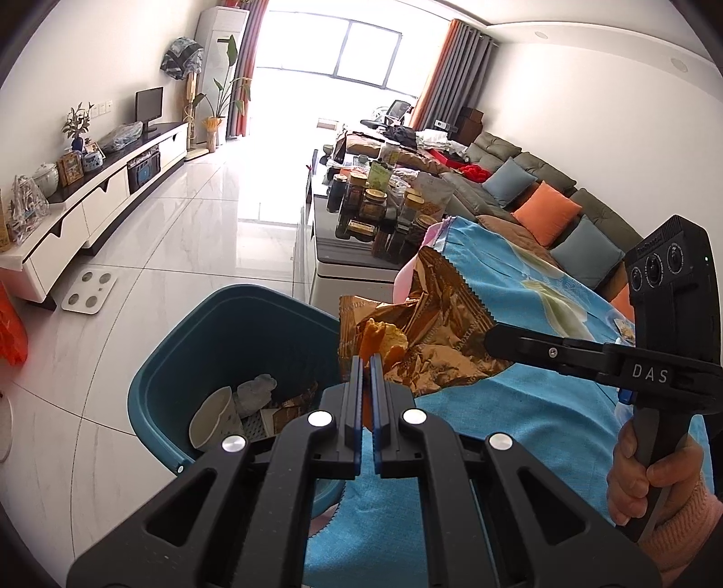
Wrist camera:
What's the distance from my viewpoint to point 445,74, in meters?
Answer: 2.642 meters
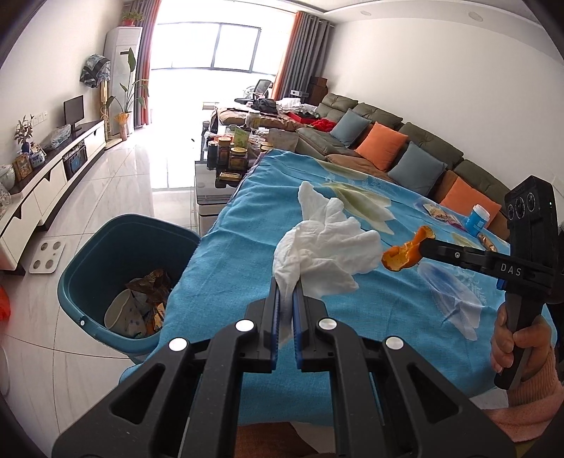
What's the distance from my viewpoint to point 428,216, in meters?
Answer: 0.409 meters
